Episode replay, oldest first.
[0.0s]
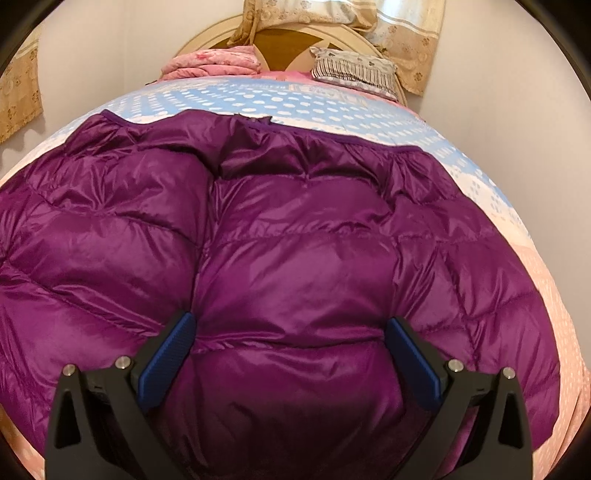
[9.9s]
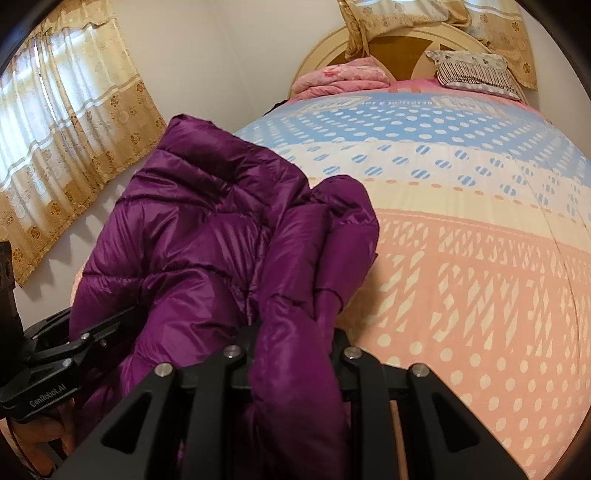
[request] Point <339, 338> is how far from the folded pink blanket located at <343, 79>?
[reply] 135.8 cm
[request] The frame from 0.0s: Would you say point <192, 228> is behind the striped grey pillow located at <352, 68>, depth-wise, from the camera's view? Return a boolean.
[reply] False
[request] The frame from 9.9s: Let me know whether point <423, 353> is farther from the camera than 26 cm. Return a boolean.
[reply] False
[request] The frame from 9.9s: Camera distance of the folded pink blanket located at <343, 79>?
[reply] 96.8 cm
